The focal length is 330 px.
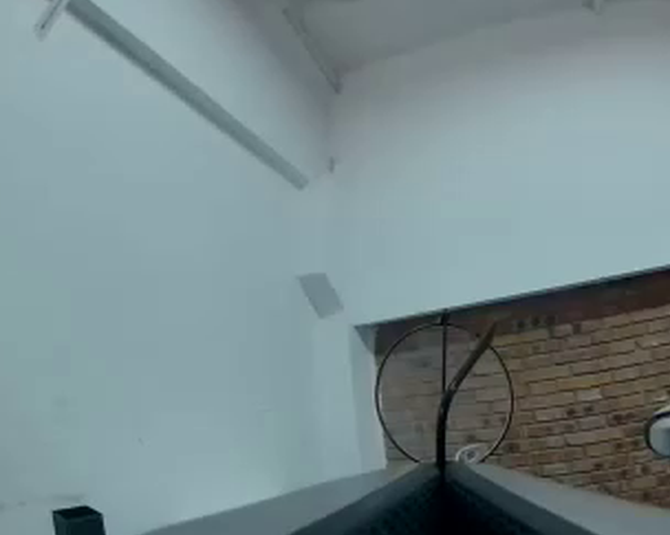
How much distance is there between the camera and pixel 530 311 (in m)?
1.359

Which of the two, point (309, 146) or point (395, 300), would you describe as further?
point (309, 146)

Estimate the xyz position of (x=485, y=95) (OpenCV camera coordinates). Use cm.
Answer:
(76.8, -97.3, 160.8)

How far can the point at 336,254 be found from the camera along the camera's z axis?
1761 millimetres

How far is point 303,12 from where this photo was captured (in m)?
1.796

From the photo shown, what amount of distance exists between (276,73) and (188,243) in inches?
39.86

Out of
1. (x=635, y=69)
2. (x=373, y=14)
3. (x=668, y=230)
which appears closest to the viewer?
(x=668, y=230)

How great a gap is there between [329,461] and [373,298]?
81.3cm

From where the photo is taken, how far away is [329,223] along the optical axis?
183.5cm

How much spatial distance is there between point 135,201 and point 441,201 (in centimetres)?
126.0

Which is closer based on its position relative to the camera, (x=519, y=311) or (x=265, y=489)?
(x=265, y=489)

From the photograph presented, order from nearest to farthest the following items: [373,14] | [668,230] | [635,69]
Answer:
[668,230], [635,69], [373,14]

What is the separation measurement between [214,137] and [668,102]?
2.118 metres

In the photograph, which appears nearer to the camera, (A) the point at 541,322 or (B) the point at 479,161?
(A) the point at 541,322

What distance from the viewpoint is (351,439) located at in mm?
1423

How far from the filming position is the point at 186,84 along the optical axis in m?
1.179

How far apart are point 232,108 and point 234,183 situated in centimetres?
30.3

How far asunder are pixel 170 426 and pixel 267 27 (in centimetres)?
180.1

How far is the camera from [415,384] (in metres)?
1.561

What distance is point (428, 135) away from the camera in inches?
67.85

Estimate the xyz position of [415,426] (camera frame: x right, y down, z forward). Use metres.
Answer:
(0.365, 0.786, 1.498)

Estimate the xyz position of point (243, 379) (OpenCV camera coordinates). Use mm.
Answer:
(-345, 400, 1211)

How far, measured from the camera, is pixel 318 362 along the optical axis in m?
1.595
